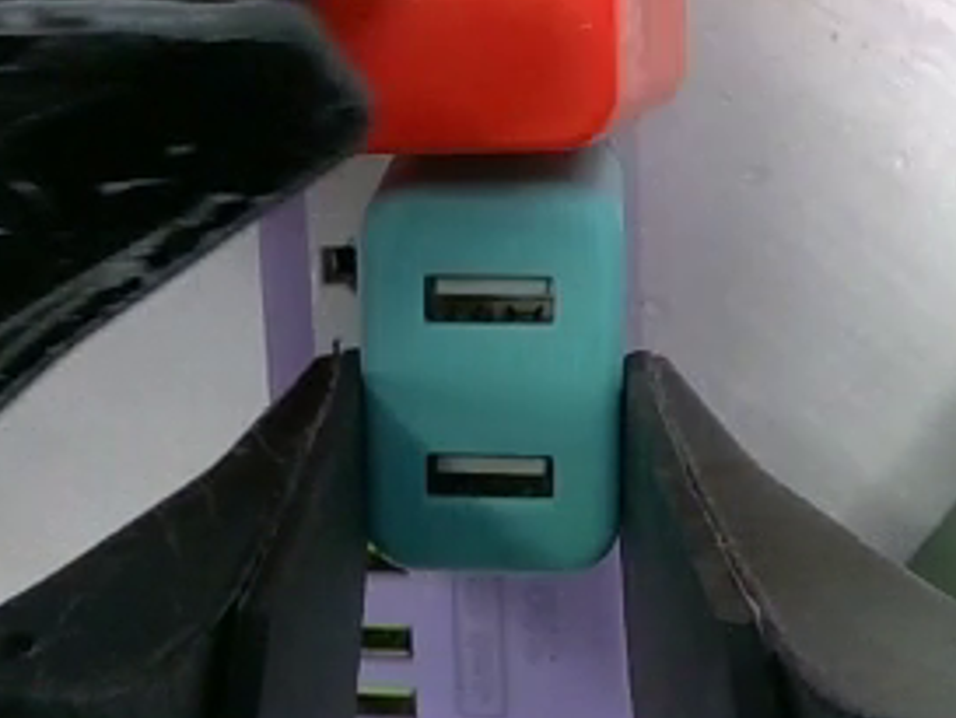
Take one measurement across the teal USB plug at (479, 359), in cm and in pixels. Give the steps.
True size ~ 2.5 cm
Edges: (365, 359), (621, 359)
Apparent size = 621 - 365 = 256 px
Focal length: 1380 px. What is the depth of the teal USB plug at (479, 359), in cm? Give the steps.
Depth = focal length * true size / apparent size = 1380 * 2.5 / 256 = 13.5 cm
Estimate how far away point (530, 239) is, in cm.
13.2
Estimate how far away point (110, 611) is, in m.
0.08
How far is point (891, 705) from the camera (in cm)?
6.2
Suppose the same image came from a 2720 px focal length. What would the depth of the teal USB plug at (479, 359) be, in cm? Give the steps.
Depth = focal length * true size / apparent size = 2720 * 2.5 / 256 = 26.6 cm
